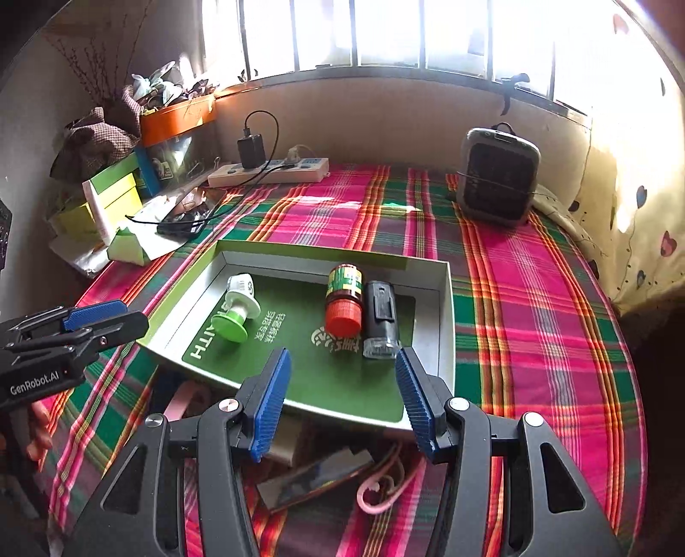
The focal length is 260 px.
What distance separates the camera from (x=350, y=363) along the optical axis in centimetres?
19.1

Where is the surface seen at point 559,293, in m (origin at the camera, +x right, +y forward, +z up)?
(0.253, 0.227, -0.007)

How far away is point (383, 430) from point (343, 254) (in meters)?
0.154

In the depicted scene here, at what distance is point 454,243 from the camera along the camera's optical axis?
0.297 metres

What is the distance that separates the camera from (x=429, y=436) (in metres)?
0.068

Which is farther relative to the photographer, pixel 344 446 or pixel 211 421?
pixel 344 446

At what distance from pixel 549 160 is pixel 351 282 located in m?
0.523

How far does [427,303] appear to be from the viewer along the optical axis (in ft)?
0.744

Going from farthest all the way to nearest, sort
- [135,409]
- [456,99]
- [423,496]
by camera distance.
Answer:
[456,99] → [135,409] → [423,496]

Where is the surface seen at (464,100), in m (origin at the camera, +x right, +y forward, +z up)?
(0.240, 0.373, 0.362)

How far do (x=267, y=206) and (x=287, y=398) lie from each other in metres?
0.296

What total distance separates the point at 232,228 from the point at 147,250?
0.125 meters

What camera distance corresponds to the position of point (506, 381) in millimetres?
167

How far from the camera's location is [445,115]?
40.9 cm

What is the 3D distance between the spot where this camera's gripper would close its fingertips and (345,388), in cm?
5.9

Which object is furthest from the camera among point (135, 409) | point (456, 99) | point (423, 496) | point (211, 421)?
point (456, 99)

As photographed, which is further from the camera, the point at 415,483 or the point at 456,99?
the point at 456,99

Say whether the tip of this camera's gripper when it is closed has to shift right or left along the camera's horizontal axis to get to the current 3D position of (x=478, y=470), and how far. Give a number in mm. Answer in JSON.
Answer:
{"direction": "right", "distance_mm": 33}

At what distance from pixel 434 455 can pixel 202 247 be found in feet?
1.147

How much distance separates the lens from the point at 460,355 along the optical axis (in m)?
0.189

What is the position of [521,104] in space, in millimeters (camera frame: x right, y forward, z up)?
(352, 326, 357)

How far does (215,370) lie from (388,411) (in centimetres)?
13.6

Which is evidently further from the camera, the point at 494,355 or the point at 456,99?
the point at 456,99

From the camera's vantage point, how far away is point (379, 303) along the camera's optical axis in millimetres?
203

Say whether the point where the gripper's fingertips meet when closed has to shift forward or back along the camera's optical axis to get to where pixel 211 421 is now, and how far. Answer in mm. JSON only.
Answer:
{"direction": "back", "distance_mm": 63}

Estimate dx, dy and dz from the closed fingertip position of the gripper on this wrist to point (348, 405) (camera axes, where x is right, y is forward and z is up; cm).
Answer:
(0.4, 3.8, -4.4)

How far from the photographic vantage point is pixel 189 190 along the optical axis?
50.6 cm
